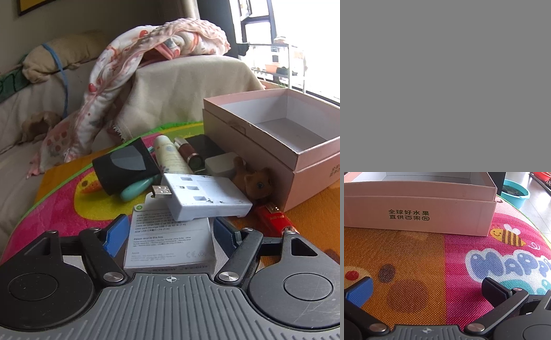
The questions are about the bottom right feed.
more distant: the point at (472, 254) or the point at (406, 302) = The point at (472, 254).
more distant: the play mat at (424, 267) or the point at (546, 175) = The point at (546, 175).
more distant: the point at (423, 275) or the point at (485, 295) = The point at (423, 275).
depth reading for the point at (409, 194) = 16.6 cm.
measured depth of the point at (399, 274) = 16.0 cm.
